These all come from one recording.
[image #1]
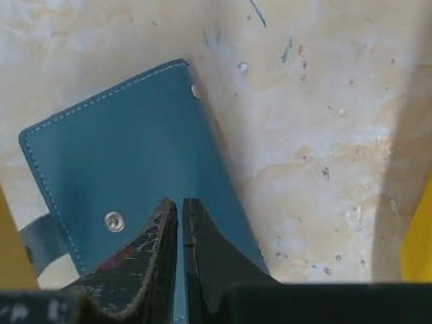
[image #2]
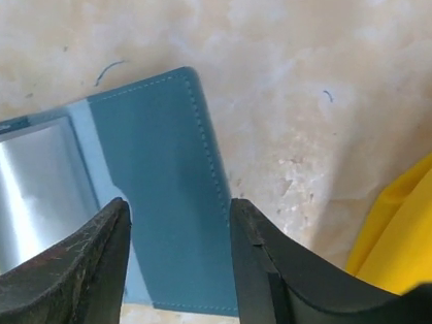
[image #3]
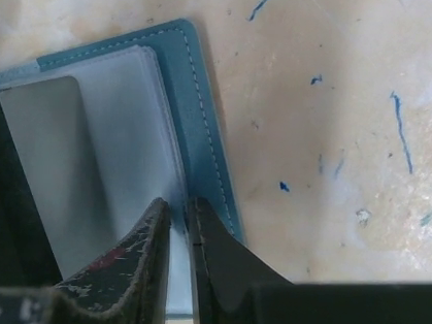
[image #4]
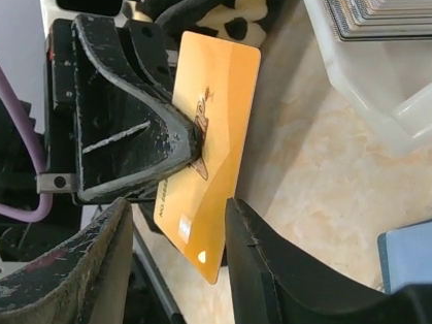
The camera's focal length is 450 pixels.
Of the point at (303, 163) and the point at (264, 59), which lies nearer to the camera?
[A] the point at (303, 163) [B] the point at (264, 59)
[A]
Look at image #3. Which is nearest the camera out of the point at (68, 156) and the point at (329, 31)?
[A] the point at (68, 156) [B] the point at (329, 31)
[B]
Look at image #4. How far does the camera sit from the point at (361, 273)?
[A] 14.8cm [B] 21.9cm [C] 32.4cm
[C]
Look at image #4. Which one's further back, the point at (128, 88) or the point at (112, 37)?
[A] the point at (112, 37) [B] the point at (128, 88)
[A]
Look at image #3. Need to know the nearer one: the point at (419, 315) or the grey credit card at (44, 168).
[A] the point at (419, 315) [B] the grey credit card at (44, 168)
[A]
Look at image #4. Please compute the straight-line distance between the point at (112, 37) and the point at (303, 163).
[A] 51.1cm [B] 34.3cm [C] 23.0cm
[C]
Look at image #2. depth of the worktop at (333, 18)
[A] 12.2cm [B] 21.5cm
[B]
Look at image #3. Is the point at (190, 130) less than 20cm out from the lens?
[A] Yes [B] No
[A]
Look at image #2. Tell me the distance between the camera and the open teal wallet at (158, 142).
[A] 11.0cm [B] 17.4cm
[B]
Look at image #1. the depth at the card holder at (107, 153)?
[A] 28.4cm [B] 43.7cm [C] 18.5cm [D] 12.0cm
[C]
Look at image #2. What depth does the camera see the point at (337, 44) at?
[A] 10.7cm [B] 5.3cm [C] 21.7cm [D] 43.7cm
[C]
